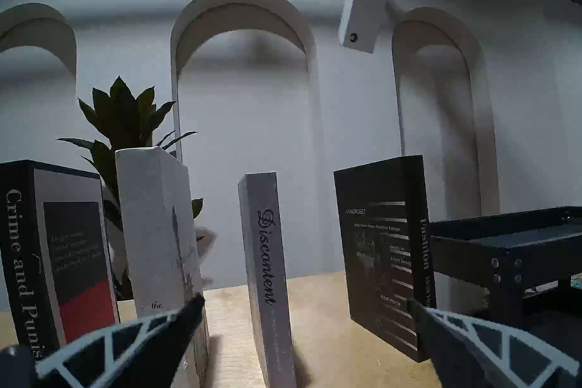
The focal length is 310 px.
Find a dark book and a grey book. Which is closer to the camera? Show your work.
Dark book: at (382, 197), depth ≈ 38.4 cm
Grey book: at (257, 188), depth ≈ 29.7 cm
Depths: 29.7 < 38.4
Answer: grey book
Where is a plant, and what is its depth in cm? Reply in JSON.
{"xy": [128, 120], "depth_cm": 120.4}
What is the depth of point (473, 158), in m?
2.25
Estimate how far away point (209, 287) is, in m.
1.79
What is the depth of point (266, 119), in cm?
182.9
